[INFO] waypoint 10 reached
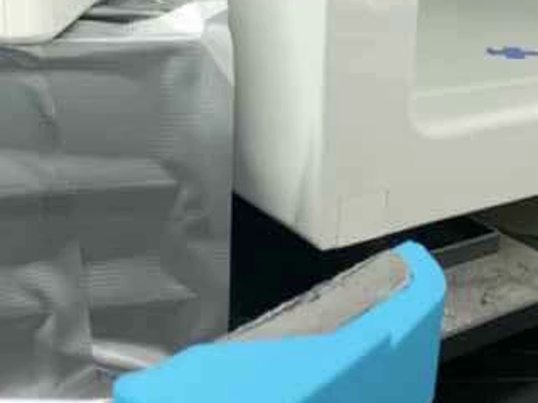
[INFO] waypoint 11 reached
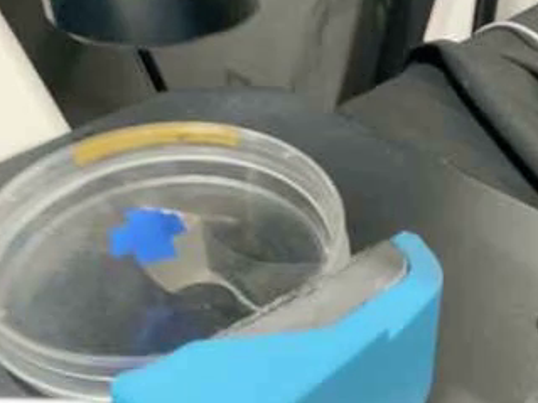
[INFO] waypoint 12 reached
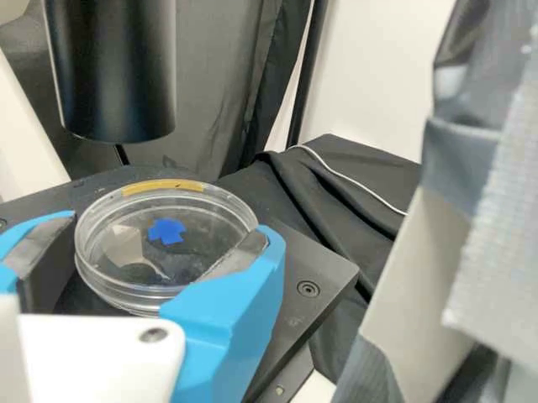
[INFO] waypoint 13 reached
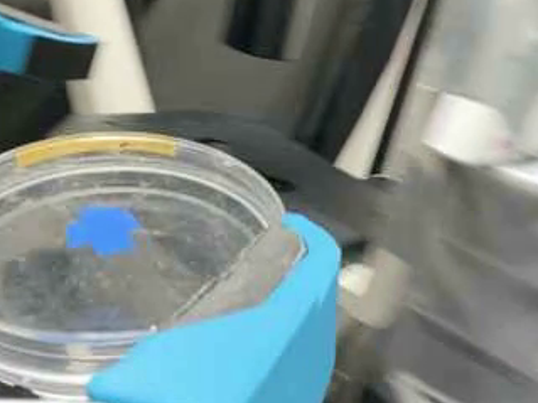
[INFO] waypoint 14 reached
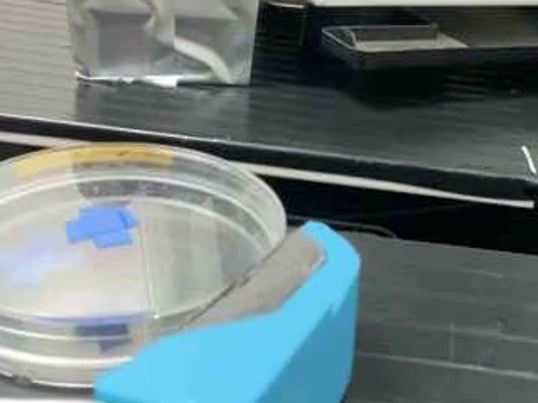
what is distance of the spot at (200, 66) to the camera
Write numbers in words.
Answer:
Thirty-seven centimetres
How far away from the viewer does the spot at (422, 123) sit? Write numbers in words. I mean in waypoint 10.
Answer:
Twenty-three centimetres
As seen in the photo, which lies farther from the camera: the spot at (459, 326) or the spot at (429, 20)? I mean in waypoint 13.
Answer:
The spot at (429, 20)
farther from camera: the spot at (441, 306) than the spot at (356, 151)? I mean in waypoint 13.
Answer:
Nope
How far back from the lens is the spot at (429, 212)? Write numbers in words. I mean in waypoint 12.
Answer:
Seven centimetres
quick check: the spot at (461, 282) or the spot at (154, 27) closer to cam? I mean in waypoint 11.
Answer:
The spot at (154, 27)
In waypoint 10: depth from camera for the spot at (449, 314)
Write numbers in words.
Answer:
Twenty-two centimetres
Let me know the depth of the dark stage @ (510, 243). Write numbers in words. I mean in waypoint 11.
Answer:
Twenty centimetres
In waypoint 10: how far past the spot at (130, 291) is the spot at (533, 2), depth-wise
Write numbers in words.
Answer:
Twenty-eight centimetres
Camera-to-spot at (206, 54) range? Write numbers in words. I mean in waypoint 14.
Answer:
Thirty-seven centimetres
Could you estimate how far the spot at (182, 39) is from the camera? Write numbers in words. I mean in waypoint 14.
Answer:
Thirty-seven centimetres
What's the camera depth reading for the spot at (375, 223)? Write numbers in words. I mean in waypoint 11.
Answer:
Twenty-one centimetres
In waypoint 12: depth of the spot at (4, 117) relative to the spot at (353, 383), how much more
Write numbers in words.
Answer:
Fourteen centimetres
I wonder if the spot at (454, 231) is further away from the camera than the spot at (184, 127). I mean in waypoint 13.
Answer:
Nope
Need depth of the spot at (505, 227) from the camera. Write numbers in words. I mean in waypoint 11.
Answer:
Twenty-one centimetres
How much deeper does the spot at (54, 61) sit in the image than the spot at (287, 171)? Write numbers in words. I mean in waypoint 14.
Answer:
Eight centimetres
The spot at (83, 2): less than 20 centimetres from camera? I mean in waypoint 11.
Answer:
Yep
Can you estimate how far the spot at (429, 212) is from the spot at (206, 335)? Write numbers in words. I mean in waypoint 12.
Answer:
Five centimetres
